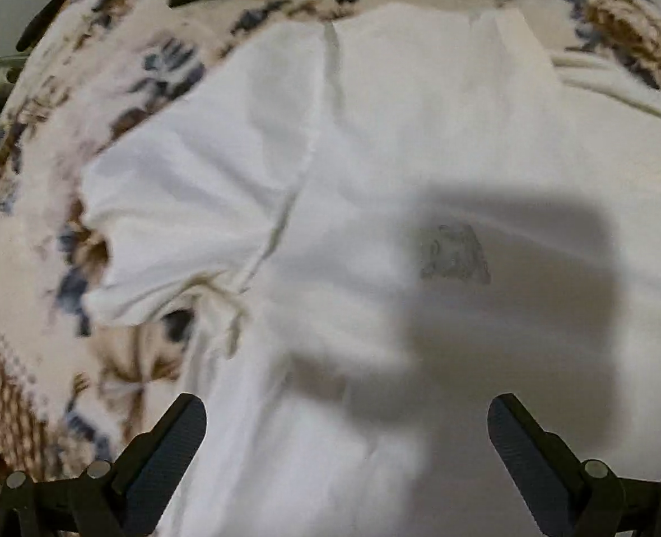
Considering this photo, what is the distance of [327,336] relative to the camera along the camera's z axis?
0.162 meters

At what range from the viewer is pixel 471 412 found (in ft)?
0.464

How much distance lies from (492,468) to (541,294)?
89 millimetres

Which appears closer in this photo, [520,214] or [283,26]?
[520,214]

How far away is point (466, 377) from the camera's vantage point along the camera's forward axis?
14.5 centimetres

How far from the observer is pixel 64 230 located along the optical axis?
0.784 feet

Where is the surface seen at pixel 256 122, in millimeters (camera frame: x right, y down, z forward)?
(-46, -91, 197)

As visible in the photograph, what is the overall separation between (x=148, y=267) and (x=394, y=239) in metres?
0.159

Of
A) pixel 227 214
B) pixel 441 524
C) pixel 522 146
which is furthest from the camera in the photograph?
pixel 227 214

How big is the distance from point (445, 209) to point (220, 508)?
0.212 metres

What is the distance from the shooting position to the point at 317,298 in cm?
16.3

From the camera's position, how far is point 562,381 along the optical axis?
13.1 centimetres

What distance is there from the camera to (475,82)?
16.6 cm

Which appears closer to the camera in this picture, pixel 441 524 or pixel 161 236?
pixel 441 524

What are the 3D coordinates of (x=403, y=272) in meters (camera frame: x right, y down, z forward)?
(0.034, 0.002, 0.156)

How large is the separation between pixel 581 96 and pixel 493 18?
0.260 feet

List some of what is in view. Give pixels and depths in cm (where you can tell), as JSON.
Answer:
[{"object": "white T-shirt", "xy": [398, 195], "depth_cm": 16.0}, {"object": "floral blanket", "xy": [22, 205]}]

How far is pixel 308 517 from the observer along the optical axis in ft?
0.482
